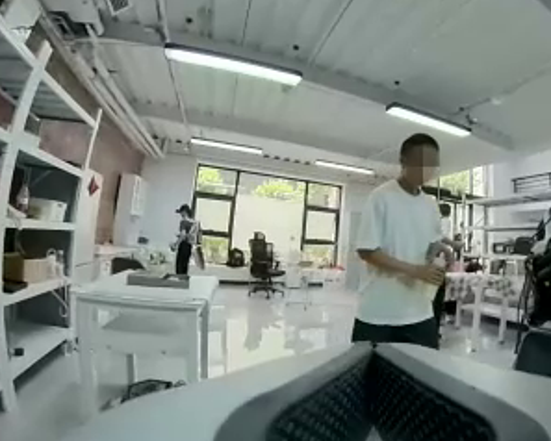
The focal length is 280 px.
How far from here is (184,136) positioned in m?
4.959

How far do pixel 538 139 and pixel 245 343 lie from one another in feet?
15.454

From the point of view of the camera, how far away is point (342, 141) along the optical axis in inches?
176.85

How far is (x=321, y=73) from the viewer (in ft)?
8.614

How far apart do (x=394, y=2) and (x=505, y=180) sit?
4.575 meters

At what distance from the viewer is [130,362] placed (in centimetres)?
177.1

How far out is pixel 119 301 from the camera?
3.903ft

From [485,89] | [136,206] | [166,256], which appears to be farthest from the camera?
[136,206]

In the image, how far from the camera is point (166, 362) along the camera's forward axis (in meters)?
2.215

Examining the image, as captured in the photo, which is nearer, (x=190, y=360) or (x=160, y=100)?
(x=190, y=360)

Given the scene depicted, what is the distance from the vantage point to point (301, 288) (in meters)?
5.513

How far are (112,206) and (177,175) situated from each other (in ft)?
4.029

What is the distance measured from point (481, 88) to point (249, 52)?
2428 millimetres

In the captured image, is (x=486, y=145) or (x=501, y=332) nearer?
(x=501, y=332)

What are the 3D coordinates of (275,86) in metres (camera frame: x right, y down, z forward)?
(-0.056, -1.569, 3.149)

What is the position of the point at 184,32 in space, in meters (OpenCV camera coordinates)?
(-0.942, -1.721, 2.397)

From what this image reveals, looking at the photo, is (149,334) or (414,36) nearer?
(149,334)

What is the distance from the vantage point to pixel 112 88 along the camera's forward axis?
9.238ft

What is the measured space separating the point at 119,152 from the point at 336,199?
12.013ft

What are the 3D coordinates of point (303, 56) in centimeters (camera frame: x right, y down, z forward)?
(20.1, -160.6, 251.6)

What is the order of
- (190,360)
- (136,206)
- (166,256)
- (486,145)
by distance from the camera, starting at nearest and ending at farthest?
1. (190,360)
2. (166,256)
3. (486,145)
4. (136,206)

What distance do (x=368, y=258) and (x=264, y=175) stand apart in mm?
4041

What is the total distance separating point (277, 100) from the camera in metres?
3.513
